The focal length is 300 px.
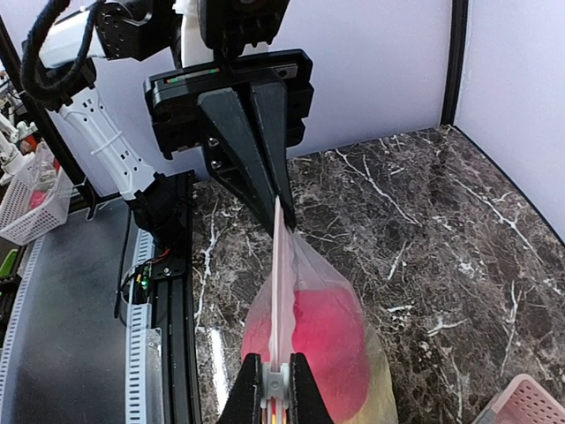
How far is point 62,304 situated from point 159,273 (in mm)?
248

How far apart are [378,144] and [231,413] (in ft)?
2.355

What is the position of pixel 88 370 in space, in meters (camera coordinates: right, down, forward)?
(-0.321, 0.273, 0.407)

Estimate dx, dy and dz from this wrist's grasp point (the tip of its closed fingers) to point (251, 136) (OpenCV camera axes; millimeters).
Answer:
(-12, -89, 50)

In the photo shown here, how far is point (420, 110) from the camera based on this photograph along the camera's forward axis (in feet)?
2.368

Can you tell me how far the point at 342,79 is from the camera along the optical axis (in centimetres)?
63.0

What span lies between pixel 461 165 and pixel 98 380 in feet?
2.770

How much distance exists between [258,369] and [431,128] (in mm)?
798

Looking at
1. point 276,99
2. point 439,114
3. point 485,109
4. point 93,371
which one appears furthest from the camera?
point 439,114

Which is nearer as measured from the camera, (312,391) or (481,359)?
(312,391)

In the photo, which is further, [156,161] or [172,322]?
[156,161]

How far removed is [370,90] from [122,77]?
0.563 metres

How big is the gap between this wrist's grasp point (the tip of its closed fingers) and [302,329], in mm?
38

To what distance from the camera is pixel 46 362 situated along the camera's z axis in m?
0.420

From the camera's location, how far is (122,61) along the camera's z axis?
1.696 feet

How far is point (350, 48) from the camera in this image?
581 millimetres

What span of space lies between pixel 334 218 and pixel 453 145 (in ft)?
1.274

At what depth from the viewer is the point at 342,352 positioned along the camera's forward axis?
128 millimetres

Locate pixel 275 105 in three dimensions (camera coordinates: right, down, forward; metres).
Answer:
(0.001, -0.055, 0.149)

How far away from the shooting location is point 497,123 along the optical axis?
0.560m

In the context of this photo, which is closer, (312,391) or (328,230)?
(312,391)

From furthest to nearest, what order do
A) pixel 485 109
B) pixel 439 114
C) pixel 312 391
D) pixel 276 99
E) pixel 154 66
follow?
pixel 439 114
pixel 485 109
pixel 154 66
pixel 276 99
pixel 312 391

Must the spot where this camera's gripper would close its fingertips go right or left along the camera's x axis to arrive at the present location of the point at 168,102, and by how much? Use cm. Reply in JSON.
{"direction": "left", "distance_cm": 5.5}

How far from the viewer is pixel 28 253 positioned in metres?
0.638

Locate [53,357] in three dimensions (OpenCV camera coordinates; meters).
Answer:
(-0.422, 0.276, 0.426)

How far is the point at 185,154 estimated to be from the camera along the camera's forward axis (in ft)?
2.294

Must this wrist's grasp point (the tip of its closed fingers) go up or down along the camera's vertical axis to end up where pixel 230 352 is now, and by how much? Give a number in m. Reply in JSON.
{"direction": "down", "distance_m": 0.155}
